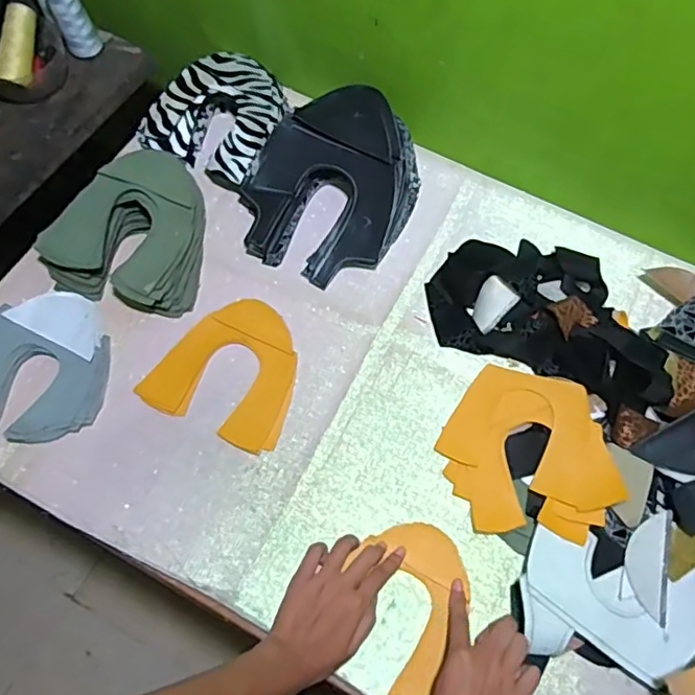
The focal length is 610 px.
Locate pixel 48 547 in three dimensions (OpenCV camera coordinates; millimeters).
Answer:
(-621, 413, 1387)

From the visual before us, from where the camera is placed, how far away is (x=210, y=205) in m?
0.794

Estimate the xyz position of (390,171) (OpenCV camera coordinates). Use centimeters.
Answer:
(5.3, -21.5, 72.7)

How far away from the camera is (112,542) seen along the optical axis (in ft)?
2.116

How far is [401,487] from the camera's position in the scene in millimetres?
661

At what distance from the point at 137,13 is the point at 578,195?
71.3cm

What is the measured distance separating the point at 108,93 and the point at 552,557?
852 millimetres

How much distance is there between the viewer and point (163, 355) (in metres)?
0.731

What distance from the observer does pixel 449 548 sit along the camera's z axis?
0.635 metres

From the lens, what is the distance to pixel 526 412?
0.667 m

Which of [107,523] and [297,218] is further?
[297,218]

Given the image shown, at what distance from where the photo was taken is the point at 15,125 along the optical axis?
0.879m

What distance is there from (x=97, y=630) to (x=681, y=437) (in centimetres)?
125.1

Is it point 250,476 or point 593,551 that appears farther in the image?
point 250,476

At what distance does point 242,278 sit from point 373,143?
22.9 centimetres

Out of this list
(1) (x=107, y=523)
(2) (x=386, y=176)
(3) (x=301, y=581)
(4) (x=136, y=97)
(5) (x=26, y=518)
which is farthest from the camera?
(5) (x=26, y=518)

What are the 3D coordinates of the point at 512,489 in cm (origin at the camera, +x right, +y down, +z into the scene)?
(17.6, 14.8, 64.3)

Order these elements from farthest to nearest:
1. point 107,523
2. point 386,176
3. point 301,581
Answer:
point 386,176
point 107,523
point 301,581

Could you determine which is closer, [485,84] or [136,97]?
[485,84]

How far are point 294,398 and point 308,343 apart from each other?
0.068m

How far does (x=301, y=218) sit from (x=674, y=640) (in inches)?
24.28

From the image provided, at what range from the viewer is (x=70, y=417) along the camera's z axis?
0.698 meters

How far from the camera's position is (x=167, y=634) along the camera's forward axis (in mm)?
1356
